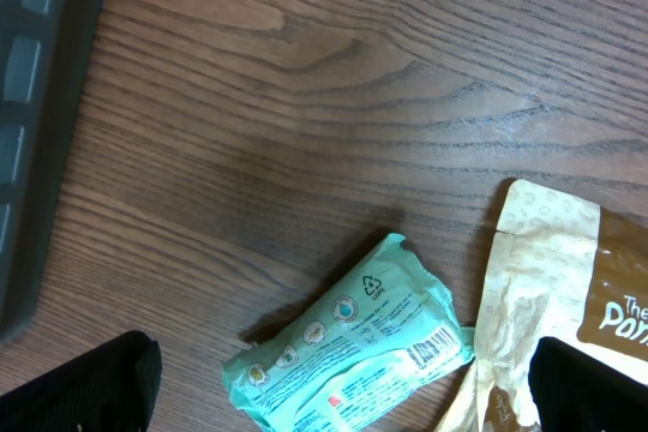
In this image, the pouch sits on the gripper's right.
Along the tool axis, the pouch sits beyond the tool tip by 0.062m.
